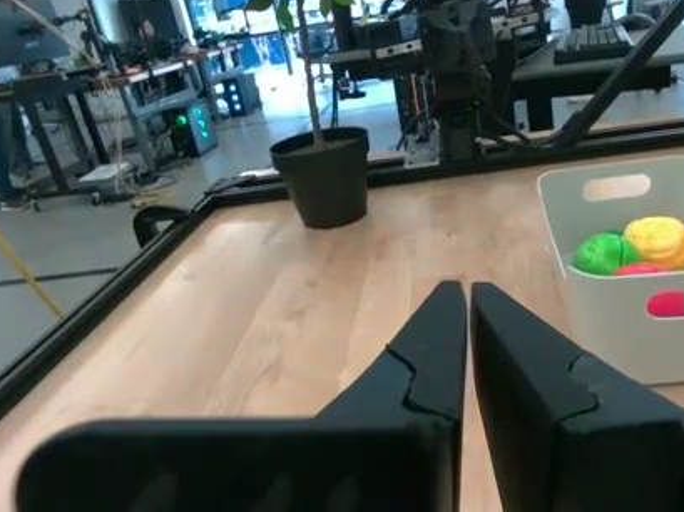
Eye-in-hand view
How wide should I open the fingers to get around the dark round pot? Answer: 10 cm.
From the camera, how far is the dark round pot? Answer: 61 cm.
